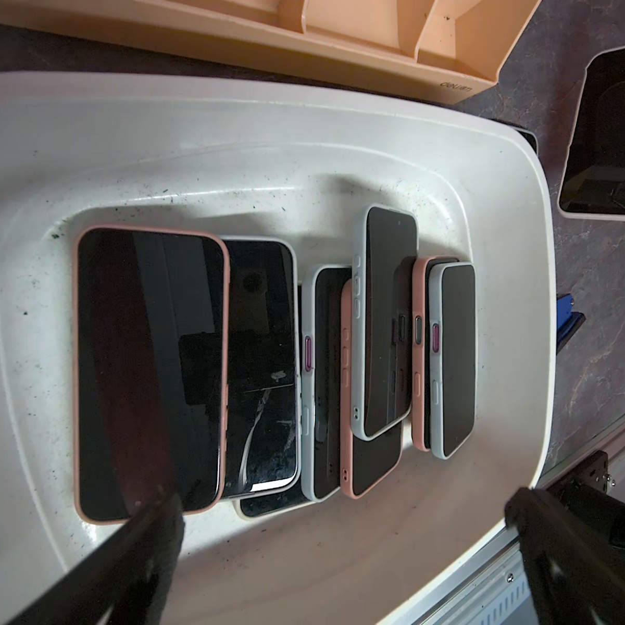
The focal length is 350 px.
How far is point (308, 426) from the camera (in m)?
0.229
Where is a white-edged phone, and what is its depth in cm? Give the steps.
Pixel: (452, 276)
Edge pixels: (452, 262), (454, 452)
Size in the image = √((454 − 452)² + (452 − 262)²) = 190 px
Actual size ≈ 14.9 cm
Distance from the camera = focal length × actual size / size in the image = 350 × 14.9 / 190 = 27.4 cm
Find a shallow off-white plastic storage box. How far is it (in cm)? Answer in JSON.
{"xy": [8, 159], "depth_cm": 13.2}
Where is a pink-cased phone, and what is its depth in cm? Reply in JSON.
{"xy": [424, 263], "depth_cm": 26.8}
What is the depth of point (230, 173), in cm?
20.9
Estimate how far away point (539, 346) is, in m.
0.292
